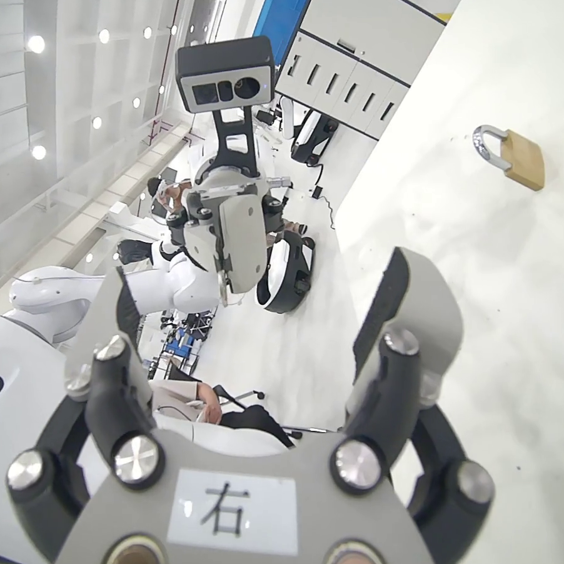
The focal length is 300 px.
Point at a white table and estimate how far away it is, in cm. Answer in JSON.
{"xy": [519, 318], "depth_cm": 21.1}
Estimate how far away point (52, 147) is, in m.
4.28
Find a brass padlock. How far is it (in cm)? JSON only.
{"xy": [517, 159], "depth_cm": 22.7}
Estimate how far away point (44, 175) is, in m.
4.35
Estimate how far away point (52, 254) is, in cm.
497.5
